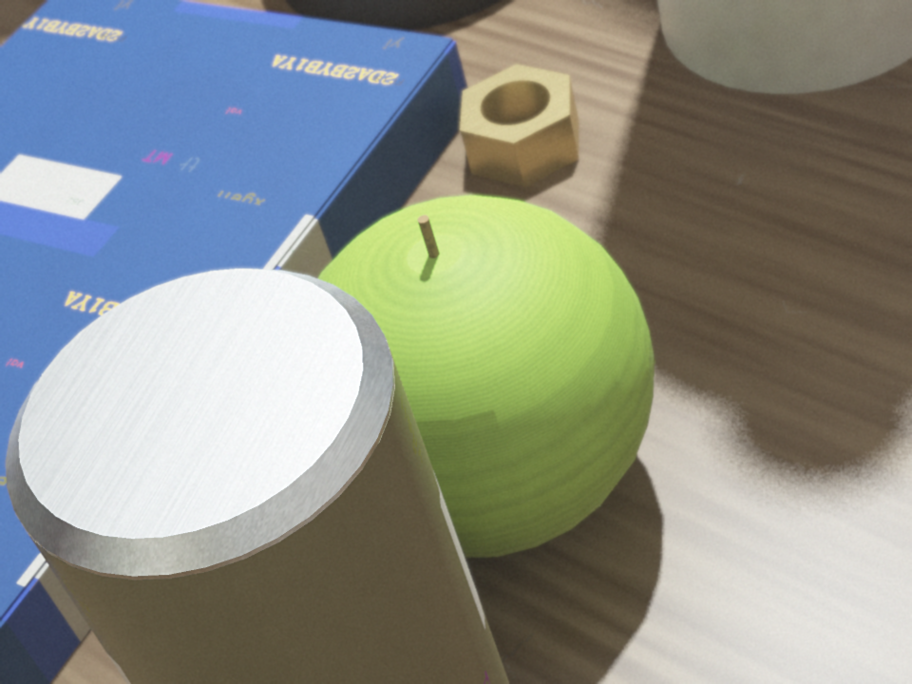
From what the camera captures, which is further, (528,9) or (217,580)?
(528,9)

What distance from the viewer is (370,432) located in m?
0.252

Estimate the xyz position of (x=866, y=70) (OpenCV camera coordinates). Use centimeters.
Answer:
(11.9, -7.8, 46.9)

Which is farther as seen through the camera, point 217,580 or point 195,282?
point 195,282

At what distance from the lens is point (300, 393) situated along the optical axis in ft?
0.844

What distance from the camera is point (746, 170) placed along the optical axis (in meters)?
0.455

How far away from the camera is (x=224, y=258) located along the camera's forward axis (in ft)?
1.428

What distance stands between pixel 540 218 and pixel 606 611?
8.9 centimetres

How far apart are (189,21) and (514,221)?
213 mm

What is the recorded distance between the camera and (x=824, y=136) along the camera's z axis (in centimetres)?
45.8

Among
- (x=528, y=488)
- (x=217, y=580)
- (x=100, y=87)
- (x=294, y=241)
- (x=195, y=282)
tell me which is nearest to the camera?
(x=217, y=580)

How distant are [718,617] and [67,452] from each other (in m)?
0.159

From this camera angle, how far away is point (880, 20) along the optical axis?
45.8 centimetres

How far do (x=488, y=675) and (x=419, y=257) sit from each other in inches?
3.50

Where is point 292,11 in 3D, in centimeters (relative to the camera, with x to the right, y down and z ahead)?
(-5.7, -11.5, 56.3)

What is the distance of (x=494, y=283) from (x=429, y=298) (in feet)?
0.045

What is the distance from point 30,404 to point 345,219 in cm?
19.2

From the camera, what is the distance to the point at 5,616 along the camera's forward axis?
14.41 inches

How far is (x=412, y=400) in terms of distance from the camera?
1.086 ft

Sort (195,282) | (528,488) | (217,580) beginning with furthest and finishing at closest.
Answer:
1. (528,488)
2. (195,282)
3. (217,580)

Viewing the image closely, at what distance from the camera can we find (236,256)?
435mm

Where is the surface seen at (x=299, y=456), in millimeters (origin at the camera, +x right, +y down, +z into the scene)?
(-24, 17, 248)
